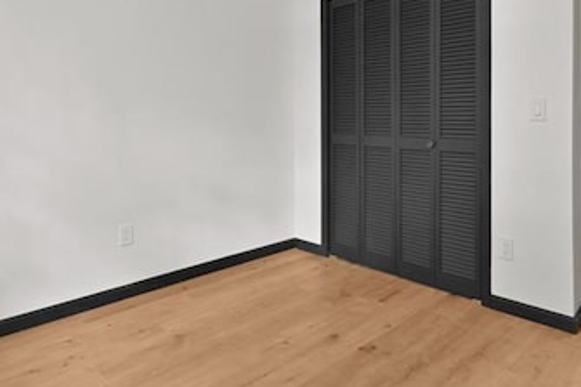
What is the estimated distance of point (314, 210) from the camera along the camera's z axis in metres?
4.11

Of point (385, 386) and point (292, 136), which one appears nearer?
point (385, 386)

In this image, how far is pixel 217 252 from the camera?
12.1ft

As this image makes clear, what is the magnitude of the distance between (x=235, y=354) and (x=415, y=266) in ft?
4.95

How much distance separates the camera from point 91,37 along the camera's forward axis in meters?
2.79

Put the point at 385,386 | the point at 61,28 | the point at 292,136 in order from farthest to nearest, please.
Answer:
the point at 292,136
the point at 61,28
the point at 385,386

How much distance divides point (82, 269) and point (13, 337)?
469 mm

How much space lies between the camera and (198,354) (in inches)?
98.8

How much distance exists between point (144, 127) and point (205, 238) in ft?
3.16

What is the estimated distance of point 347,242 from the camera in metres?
3.90

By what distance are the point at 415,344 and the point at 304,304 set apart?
30.5 inches

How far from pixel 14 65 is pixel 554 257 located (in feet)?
10.5

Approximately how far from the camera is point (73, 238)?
2908 mm

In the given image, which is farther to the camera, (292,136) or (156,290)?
(292,136)

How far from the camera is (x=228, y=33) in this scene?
3.50 metres

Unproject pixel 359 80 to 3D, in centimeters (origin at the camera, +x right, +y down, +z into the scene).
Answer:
(55, -91, 359)

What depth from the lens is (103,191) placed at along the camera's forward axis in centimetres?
299

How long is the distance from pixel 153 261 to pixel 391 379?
5.90 ft

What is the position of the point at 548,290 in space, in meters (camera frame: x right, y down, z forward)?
(1.46, 0.53, 2.69)

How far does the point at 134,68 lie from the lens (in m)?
3.01

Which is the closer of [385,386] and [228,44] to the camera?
[385,386]

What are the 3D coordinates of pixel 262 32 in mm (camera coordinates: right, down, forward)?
(-232, -1365, 3755)

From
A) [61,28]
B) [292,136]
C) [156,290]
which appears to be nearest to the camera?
[61,28]
